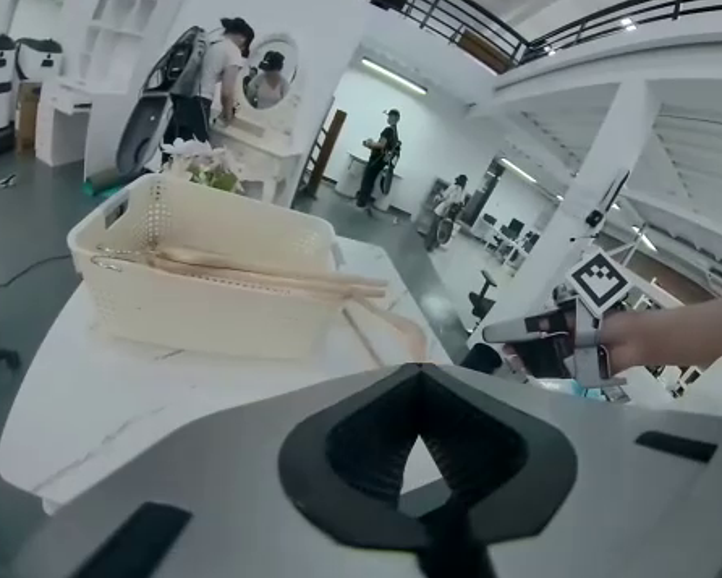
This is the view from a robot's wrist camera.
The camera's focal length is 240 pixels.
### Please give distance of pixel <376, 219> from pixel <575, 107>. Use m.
approximately 3.10 metres

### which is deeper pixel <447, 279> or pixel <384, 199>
pixel <384, 199>

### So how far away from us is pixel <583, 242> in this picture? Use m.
approximately 1.06 metres

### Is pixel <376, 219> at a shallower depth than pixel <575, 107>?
no

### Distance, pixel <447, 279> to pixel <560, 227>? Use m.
approximately 1.82 metres

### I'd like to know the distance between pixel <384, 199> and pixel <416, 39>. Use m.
approximately 2.57 metres

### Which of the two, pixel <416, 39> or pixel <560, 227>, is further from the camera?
pixel <416, 39>

